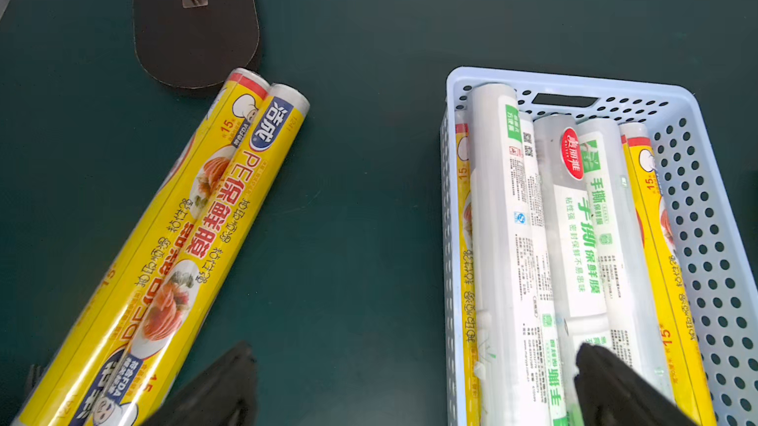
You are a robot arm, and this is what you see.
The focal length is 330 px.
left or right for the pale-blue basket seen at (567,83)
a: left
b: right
b: right
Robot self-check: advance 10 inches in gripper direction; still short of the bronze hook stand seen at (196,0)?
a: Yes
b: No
a: Yes
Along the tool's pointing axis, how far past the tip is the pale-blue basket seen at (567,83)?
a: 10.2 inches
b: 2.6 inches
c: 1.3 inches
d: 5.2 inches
a: 10.2 inches
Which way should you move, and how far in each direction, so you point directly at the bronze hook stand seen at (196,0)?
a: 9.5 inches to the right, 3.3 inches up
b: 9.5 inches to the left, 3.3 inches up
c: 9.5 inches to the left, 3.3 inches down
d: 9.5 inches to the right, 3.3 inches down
b: 9.5 inches to the left, 3.3 inches up
